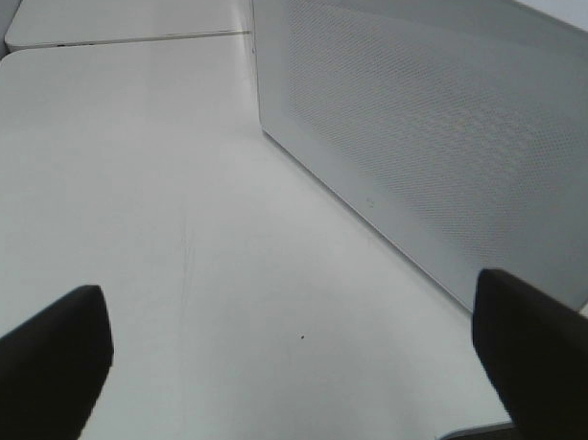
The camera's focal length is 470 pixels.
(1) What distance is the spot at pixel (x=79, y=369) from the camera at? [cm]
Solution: 11 centimetres
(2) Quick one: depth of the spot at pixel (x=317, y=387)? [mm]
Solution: 360 millimetres
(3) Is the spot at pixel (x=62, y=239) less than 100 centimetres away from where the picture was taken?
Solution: Yes
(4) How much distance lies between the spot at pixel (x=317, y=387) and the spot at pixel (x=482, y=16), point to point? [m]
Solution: 0.27 metres
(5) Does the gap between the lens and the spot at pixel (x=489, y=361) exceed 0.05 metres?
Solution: Yes
